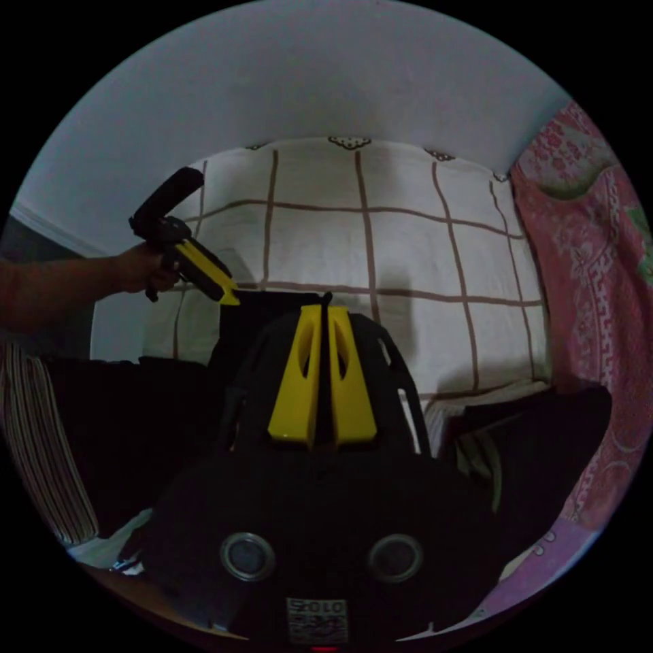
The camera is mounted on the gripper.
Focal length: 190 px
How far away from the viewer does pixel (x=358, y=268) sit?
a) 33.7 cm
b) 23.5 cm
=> a
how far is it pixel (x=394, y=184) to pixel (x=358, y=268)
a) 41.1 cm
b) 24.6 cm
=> b
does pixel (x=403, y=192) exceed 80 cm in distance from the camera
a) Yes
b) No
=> b
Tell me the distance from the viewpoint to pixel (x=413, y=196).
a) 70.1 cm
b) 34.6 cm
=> b
